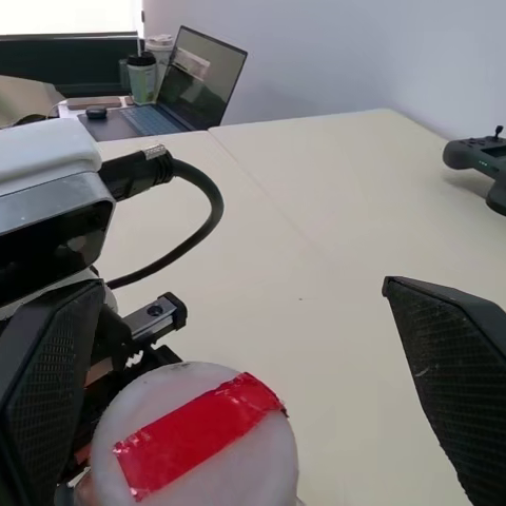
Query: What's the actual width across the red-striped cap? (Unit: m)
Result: 0.013 m
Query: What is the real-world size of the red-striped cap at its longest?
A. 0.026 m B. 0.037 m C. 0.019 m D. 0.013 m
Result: B.
